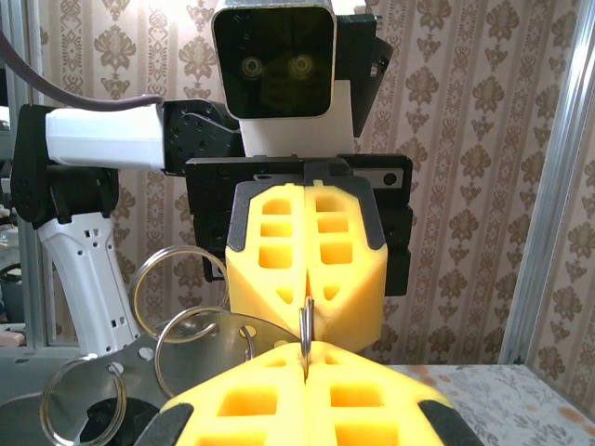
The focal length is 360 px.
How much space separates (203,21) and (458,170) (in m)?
0.57

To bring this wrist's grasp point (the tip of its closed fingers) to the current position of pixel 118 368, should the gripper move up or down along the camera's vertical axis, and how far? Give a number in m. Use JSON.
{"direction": "down", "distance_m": 0.116}

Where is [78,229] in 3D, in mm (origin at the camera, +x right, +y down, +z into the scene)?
(-238, 7, 387)

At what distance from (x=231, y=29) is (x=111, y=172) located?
325 millimetres

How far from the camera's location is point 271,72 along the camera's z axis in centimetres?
13.8

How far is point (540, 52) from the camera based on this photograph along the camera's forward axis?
0.71 metres

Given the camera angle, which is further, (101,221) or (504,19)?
(504,19)

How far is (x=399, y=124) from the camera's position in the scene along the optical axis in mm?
712

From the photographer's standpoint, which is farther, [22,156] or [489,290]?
[489,290]

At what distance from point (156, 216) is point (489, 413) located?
0.70 metres

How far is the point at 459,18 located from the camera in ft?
2.23

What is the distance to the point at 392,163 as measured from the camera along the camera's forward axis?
0.549ft

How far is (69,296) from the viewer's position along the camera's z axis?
15.76 inches

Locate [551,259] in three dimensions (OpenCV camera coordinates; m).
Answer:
(0.545, 0.080, 0.778)

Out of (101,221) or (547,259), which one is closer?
(101,221)

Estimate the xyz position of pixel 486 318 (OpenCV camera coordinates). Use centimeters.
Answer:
(43.2, 22.1, 83.5)

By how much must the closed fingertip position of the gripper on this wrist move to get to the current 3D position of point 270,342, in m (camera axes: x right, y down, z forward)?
(-0.009, -0.003, 0.007)

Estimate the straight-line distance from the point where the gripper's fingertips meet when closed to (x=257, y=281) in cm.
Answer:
2.6

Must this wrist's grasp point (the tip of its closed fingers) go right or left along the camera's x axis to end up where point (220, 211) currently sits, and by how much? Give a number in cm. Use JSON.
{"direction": "left", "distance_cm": 3.7}

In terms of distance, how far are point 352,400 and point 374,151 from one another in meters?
0.68

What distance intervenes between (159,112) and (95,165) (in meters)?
0.12

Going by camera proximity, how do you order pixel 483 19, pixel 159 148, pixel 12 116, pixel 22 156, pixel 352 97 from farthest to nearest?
pixel 483 19 > pixel 12 116 > pixel 22 156 > pixel 159 148 > pixel 352 97

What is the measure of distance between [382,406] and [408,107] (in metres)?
0.72

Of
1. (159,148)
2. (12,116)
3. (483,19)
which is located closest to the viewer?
(159,148)

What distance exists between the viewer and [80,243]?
0.39 m

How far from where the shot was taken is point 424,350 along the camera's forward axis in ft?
2.73

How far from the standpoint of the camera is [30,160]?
0.36 metres
